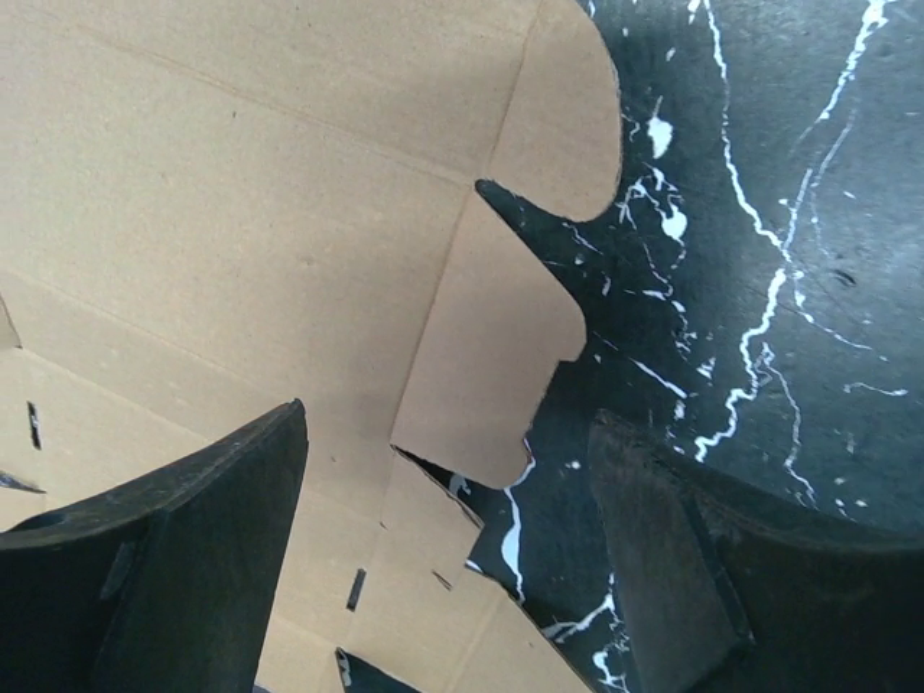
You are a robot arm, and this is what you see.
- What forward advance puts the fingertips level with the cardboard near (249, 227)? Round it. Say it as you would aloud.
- seven centimetres
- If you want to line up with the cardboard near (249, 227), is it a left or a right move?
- left
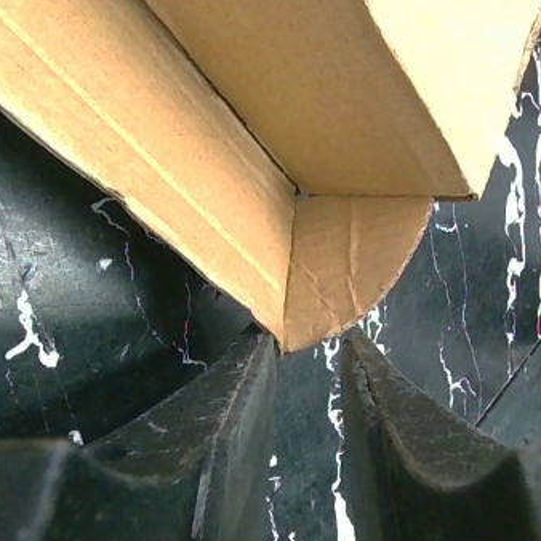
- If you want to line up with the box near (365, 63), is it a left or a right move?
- right
